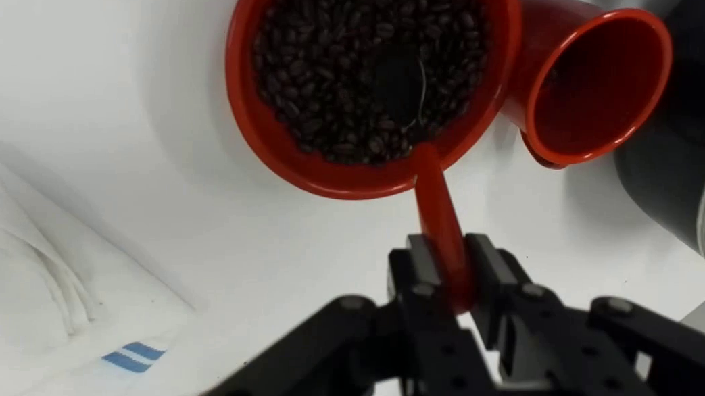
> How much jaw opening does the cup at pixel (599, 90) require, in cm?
~9.0 centimeters
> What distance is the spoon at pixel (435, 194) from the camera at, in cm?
~17.8 centimeters
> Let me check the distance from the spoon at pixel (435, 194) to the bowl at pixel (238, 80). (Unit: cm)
~12.9 centimeters
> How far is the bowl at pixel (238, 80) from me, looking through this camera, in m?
~0.251 meters
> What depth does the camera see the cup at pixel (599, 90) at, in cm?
~31.6 centimeters
